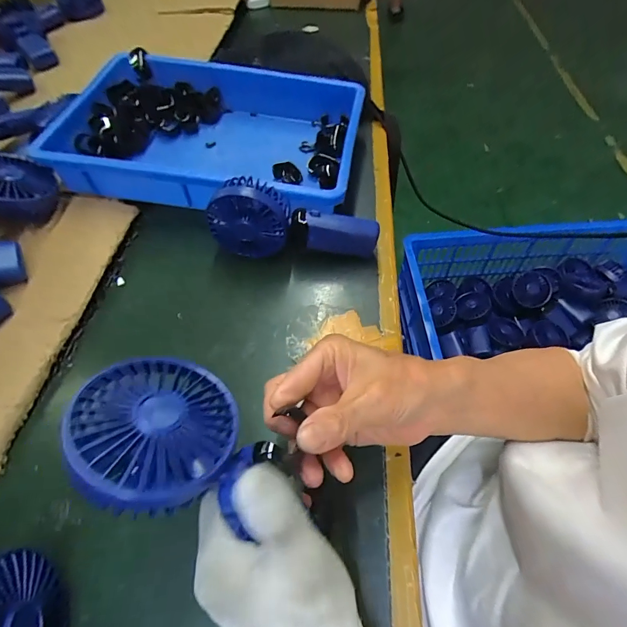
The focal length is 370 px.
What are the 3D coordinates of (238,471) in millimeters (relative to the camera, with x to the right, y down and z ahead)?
(-43, 91, 211)

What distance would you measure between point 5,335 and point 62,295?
61mm

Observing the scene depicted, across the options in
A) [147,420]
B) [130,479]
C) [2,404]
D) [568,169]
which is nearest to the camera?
[130,479]

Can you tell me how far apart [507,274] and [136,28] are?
1085mm

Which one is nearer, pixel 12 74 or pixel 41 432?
pixel 41 432

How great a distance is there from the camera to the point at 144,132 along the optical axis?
502 millimetres

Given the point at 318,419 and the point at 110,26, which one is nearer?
the point at 318,419

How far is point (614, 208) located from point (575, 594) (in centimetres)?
194.7

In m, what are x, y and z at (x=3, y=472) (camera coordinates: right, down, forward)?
(-0.262, 0.134, 0.311)

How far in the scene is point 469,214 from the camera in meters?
1.59

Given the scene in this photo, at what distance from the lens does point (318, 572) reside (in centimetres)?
17.6

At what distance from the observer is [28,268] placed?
40.9 centimetres

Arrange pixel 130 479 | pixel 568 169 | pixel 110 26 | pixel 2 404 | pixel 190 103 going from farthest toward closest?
pixel 568 169, pixel 110 26, pixel 190 103, pixel 2 404, pixel 130 479

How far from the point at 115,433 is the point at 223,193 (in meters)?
0.25

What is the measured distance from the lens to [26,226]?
17.26 inches

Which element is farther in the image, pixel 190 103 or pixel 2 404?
pixel 190 103

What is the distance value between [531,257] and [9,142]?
105.9 centimetres

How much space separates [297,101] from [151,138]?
214 mm

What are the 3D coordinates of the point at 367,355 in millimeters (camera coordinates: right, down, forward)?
(37, 28, 250)

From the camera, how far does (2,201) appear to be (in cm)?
39.3

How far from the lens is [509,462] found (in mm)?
292

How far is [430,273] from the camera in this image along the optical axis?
38.29 inches

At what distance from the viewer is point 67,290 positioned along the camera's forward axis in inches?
15.34
